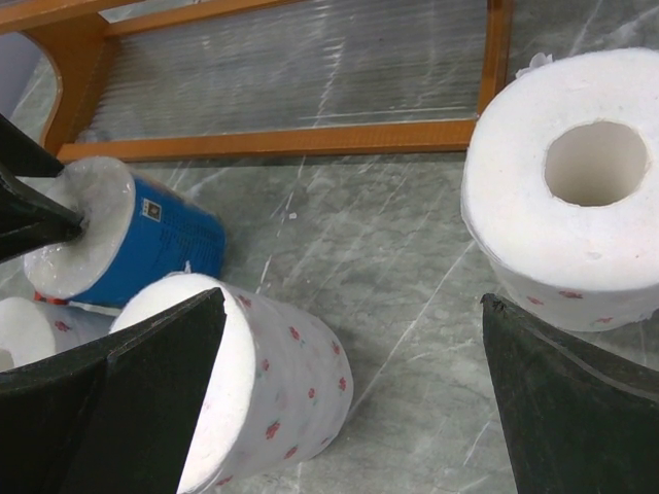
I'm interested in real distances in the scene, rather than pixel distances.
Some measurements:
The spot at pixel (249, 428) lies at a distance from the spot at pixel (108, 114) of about 46.7cm.
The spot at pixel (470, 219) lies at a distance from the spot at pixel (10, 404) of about 16.8cm.
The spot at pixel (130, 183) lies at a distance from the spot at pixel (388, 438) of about 25.0cm.
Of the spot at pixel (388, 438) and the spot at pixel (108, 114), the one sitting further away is the spot at pixel (108, 114).
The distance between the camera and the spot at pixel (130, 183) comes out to 32.6cm.
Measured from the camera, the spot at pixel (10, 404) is 6.6cm away.
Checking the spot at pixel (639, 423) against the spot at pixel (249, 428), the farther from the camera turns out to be the spot at pixel (249, 428).
